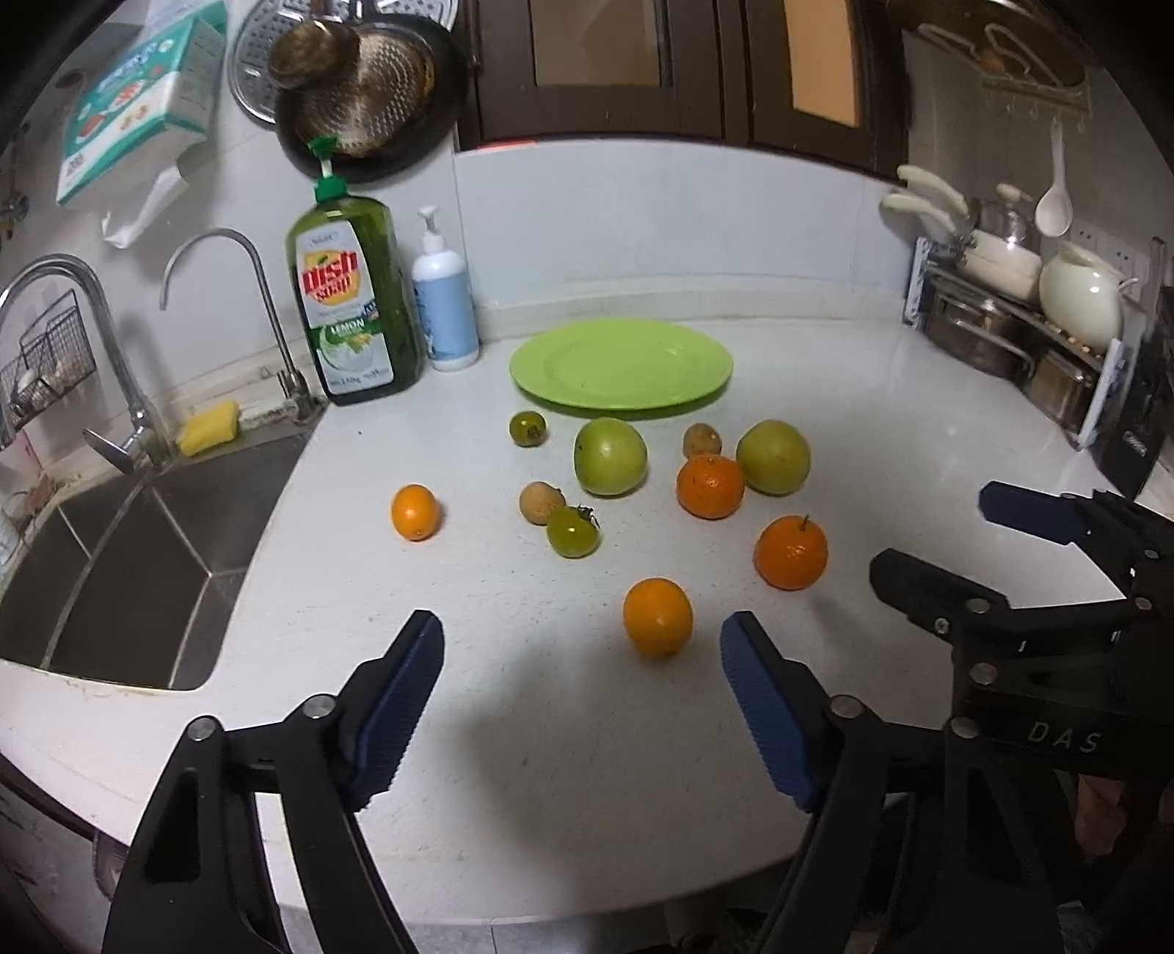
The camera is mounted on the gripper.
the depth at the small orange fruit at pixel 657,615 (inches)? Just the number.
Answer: 7.7
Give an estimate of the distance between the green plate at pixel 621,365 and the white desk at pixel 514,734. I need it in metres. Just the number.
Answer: 0.368
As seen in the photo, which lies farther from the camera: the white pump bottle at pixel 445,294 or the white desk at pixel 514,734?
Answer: white pump bottle
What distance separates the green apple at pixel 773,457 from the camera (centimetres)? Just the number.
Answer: 26.5
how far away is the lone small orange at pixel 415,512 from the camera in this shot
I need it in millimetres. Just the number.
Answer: 263
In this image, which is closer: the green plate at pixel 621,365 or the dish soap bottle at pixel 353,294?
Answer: dish soap bottle
